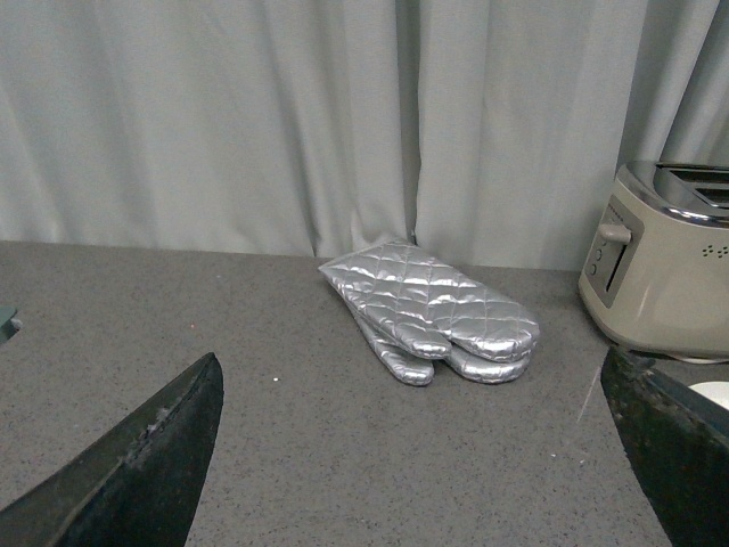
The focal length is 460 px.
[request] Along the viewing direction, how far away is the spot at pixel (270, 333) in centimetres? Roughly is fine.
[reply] 55
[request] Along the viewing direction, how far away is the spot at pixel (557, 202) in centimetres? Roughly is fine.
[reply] 63
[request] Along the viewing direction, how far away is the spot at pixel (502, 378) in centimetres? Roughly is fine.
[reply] 49
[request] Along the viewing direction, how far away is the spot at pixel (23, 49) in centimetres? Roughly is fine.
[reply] 57
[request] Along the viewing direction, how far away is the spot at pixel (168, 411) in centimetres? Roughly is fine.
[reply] 8
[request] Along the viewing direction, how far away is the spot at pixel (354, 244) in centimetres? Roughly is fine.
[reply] 69
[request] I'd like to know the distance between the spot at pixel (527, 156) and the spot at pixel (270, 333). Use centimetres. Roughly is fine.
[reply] 41
